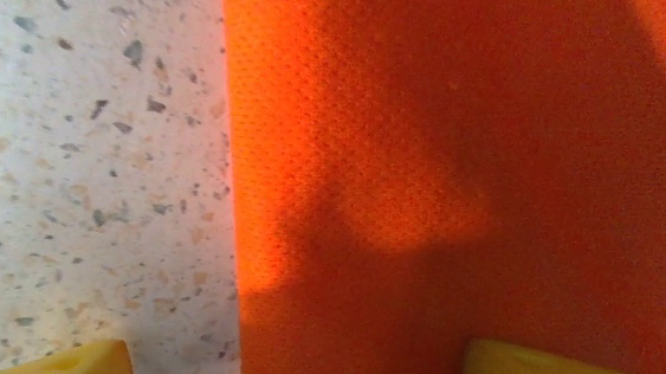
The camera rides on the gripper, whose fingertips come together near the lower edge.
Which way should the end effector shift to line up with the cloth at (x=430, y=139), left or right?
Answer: right
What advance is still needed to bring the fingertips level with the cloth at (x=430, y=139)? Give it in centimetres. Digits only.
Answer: 1.4
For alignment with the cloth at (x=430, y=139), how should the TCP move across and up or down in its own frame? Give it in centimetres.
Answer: 2.5 right and 4.3 up
